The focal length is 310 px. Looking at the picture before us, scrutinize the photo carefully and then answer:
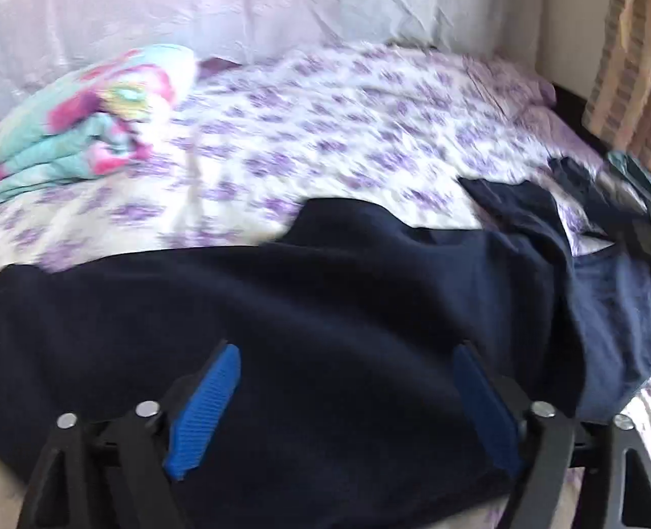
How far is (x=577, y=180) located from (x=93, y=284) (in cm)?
64.8

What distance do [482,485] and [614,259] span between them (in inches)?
14.62

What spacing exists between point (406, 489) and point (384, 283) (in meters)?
0.129

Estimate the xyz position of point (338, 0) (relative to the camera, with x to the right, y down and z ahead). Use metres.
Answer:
(0.019, -0.609, 0.532)

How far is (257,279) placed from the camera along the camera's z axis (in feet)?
0.645

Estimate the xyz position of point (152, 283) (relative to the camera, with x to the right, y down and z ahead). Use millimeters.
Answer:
(-119, 13, 191)

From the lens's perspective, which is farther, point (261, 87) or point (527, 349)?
point (261, 87)

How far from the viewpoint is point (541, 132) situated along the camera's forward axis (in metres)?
0.631

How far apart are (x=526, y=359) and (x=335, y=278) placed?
0.152 metres

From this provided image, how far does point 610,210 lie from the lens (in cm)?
34.2

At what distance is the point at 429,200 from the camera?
0.333 metres

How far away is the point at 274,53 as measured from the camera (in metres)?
0.617

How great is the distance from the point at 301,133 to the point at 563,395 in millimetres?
467

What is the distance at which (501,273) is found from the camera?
224mm

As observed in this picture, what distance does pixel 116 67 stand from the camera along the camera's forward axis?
1.169 feet

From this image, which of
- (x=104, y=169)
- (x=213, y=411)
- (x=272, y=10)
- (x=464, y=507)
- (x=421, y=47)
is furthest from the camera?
(x=421, y=47)

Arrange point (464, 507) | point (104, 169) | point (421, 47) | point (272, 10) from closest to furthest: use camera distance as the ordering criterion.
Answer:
point (464, 507), point (104, 169), point (272, 10), point (421, 47)

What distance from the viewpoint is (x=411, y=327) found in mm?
189

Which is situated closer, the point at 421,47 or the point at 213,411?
the point at 213,411

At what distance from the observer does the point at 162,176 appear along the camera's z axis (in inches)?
12.63

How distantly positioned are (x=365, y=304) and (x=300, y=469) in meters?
0.108

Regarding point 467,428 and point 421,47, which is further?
point 421,47

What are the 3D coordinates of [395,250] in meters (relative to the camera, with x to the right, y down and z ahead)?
(0.049, -0.010, 0.216)
